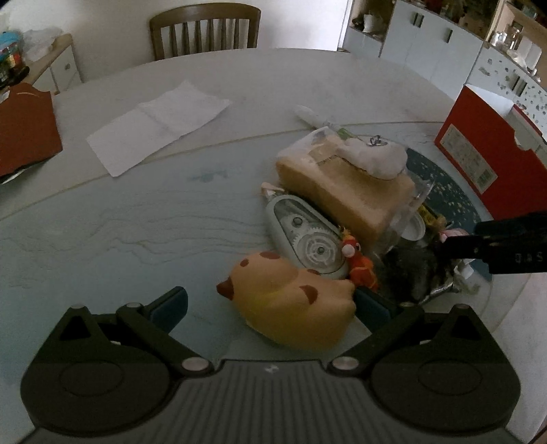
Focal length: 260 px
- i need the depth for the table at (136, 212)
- 20.1 cm
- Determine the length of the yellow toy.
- 7.1 cm
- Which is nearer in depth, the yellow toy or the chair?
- The yellow toy
